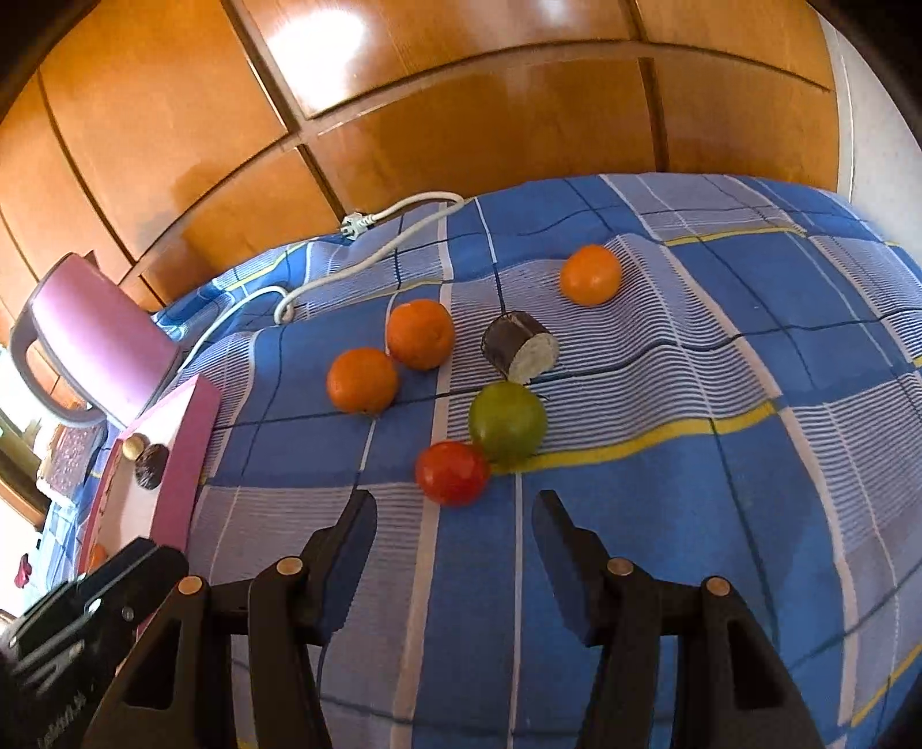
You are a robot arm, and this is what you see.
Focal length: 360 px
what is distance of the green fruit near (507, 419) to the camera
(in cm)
13.6 cm.
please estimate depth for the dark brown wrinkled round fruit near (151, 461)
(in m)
0.210 m.
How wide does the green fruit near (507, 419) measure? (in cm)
3.3 cm.
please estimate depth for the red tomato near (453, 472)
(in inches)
5.2 in.
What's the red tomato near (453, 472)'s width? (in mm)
29 mm.
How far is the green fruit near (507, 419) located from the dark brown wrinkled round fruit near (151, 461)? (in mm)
282 mm.
